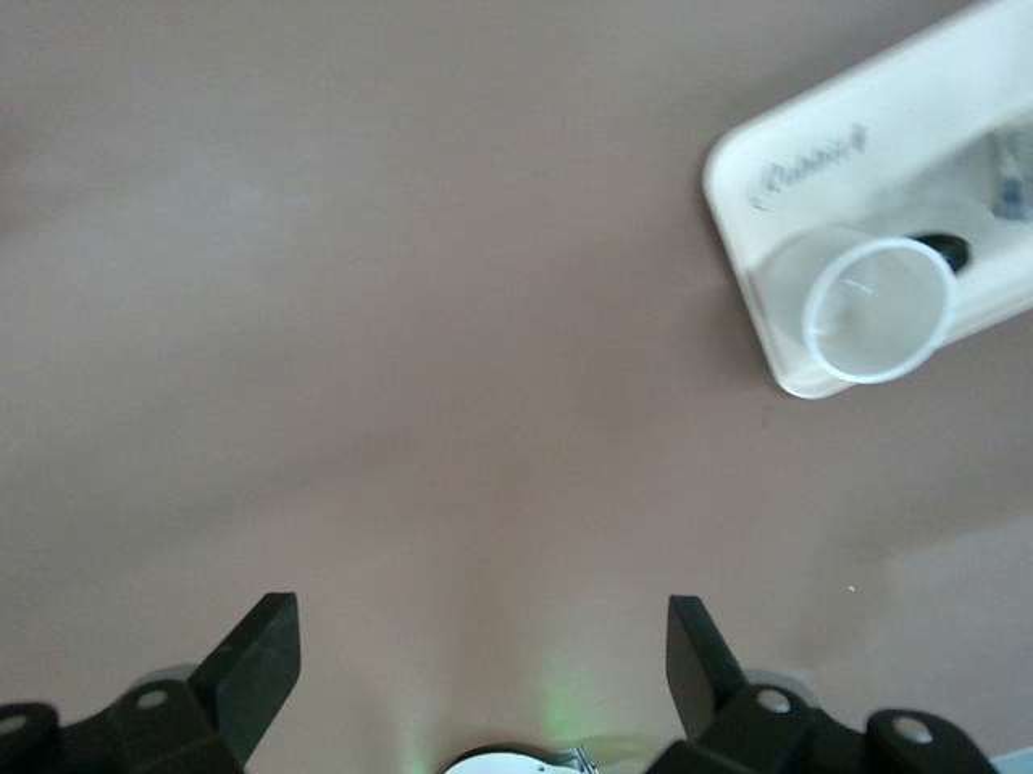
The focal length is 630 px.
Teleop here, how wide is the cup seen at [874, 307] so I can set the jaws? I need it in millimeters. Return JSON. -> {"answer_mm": 118}
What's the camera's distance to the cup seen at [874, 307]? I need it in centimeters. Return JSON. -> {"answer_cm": 47.0}
